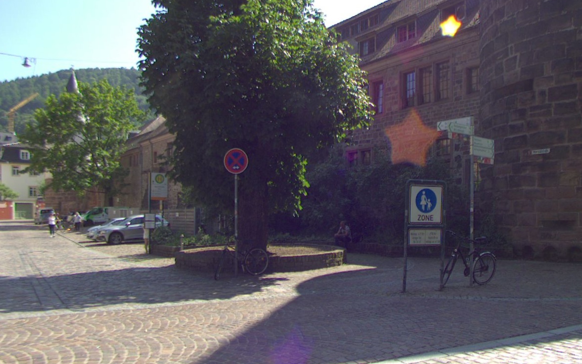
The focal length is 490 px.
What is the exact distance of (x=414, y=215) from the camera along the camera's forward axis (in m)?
9.53

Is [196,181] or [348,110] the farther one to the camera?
[196,181]

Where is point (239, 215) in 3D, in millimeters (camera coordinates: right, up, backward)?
(-1562, -993, -14996)

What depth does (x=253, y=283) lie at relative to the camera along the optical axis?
35.4 feet

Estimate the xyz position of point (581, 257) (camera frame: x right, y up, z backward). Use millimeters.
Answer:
(9123, -2295, -14916)

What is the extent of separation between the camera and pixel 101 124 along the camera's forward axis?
57029 mm

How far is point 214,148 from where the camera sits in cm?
1304

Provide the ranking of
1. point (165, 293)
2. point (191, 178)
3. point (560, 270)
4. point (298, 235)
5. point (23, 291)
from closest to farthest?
1. point (165, 293)
2. point (23, 291)
3. point (560, 270)
4. point (191, 178)
5. point (298, 235)

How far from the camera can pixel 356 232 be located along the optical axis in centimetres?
1889

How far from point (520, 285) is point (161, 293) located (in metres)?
7.31

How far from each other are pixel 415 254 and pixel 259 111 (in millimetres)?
7854

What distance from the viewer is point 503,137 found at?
55.2 feet

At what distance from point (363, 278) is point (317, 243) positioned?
611 centimetres

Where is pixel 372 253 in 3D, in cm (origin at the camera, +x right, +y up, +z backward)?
(300, -255, -1781)

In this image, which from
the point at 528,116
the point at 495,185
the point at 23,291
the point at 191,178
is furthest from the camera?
the point at 495,185

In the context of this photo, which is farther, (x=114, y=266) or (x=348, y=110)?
(x=114, y=266)

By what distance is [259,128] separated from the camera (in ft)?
40.6

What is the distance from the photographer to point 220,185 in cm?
1432

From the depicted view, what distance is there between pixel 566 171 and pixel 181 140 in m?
11.7

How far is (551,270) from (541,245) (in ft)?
9.68

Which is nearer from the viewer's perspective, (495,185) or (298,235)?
(495,185)

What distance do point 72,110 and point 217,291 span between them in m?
49.0

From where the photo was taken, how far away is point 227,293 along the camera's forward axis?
30.0ft
